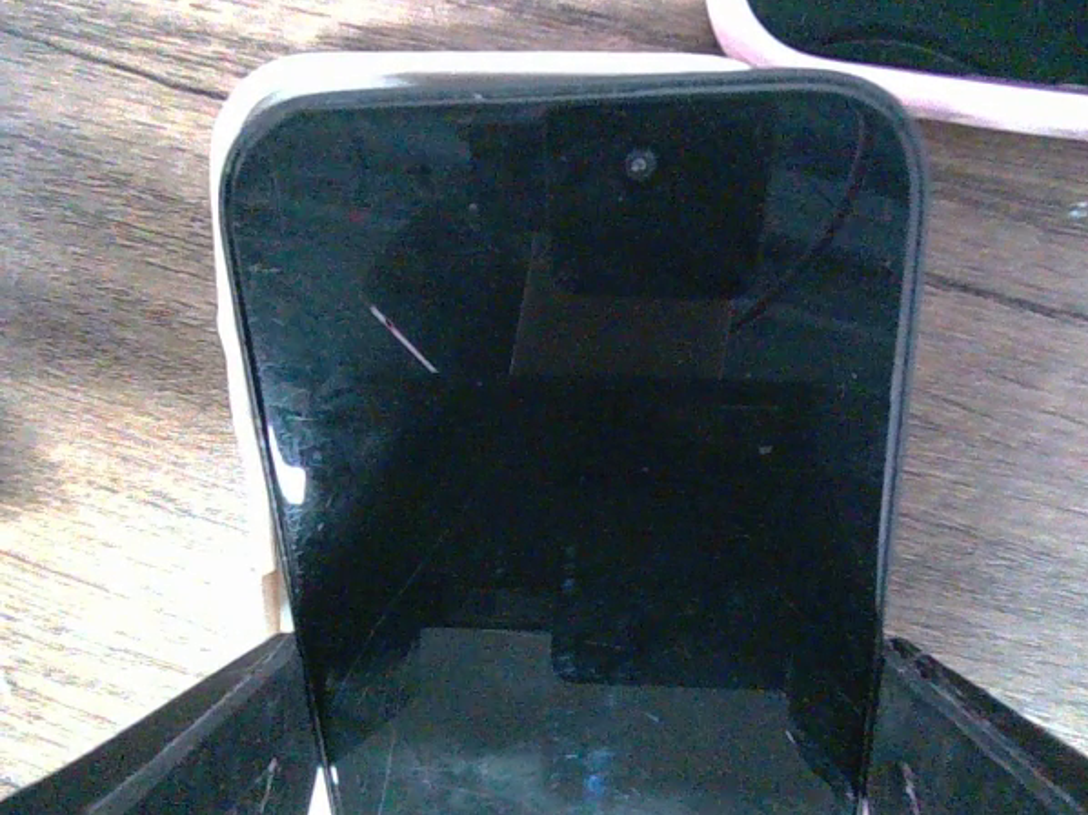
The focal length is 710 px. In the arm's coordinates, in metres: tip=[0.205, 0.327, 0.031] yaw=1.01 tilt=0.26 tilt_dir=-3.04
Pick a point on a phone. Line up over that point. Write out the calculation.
Phone: at (568, 321)
Spot straight below the gripper: (590, 681)
Gap right in the image ≈ -0.001 m
Gap up in the image ≈ 0.049 m
Image right, in the arm's axes = (cos(yaw), sin(yaw)) = (cos(1.01), sin(1.01)) = (0.532, 0.847)
Image up, in the arm's axes = (-sin(yaw), cos(yaw)) = (-0.847, 0.532)
Move = gap right · image right + gap up · image up = -0.001 · (0.532, 0.847) + 0.049 · (-0.847, 0.532) = (-0.042, 0.025) m
Target = tip + move = (0.205, 0.327) + (-0.042, 0.025) = (0.163, 0.352) m
Length of the move = √((-0.042)² + 0.025²) = 0.049 m
Lined up to begin with (within 0.02 m)? 0.049 ≥ 0.02, so no
